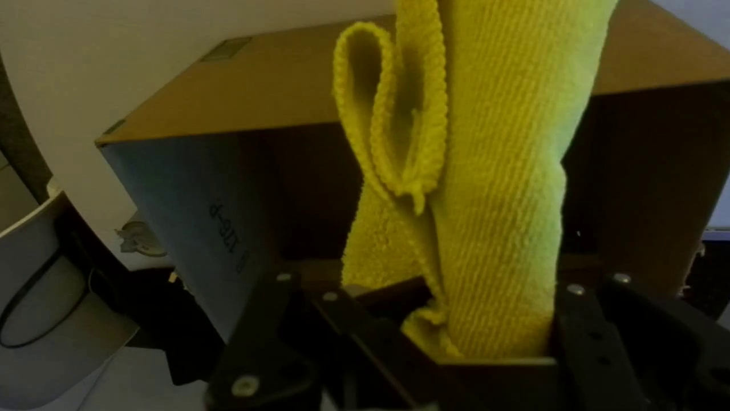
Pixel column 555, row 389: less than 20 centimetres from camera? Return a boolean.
True
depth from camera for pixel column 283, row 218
66.9 centimetres.
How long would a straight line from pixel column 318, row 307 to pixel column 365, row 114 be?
6.6 centimetres.
